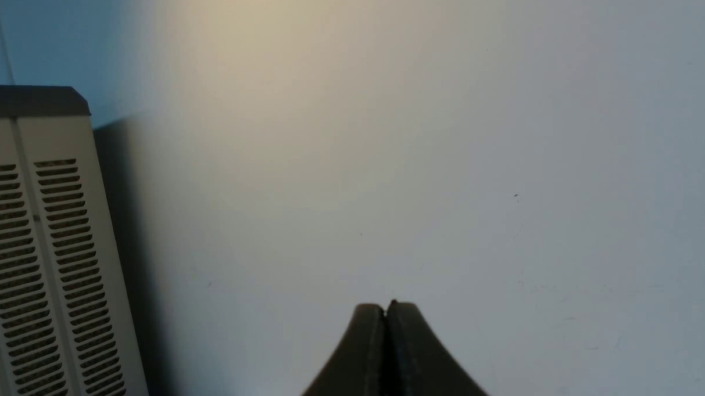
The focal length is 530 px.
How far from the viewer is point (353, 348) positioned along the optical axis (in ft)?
0.301

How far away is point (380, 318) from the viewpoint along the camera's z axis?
0.105 m

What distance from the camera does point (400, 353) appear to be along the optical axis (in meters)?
0.090

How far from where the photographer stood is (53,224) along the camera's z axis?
1.550 feet

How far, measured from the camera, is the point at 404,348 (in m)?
0.091

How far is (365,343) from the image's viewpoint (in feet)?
0.307

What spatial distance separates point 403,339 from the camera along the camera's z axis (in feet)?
0.309

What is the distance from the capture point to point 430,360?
87 millimetres

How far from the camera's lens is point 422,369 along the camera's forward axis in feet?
0.275
